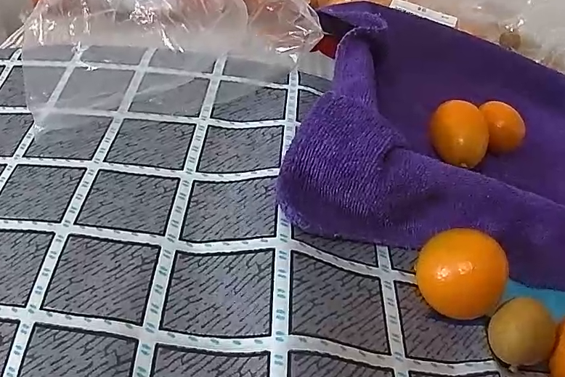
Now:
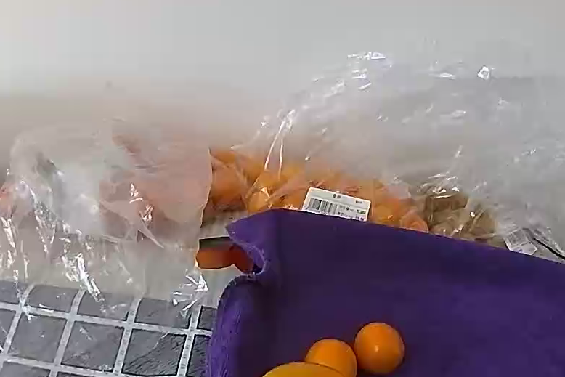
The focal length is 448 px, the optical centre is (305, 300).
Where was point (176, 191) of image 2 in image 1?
out of view
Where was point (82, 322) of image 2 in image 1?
[155, 73]
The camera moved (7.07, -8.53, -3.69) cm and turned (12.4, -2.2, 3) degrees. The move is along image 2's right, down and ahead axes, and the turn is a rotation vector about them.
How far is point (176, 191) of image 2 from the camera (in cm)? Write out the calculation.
Match in image 1: out of view, so can't triangulate
Estimated depth ≈ 32.2 cm
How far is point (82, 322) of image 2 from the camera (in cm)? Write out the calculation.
Match in image 1: (155, 73)
Lens distortion: too large to triangulate
Estimated depth ≈ 27.2 cm
